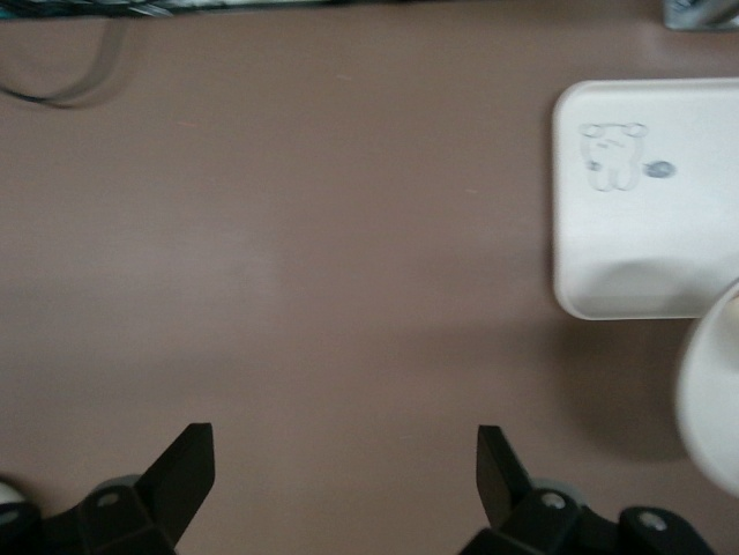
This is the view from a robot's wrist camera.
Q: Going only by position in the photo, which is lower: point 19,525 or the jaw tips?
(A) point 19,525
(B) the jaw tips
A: A
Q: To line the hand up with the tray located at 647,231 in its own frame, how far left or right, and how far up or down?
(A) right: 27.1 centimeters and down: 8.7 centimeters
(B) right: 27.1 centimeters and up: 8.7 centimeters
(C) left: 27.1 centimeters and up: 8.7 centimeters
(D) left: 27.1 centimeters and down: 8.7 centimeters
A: B
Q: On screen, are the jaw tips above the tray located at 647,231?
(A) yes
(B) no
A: B
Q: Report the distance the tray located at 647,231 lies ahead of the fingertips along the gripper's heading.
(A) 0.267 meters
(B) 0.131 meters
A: A
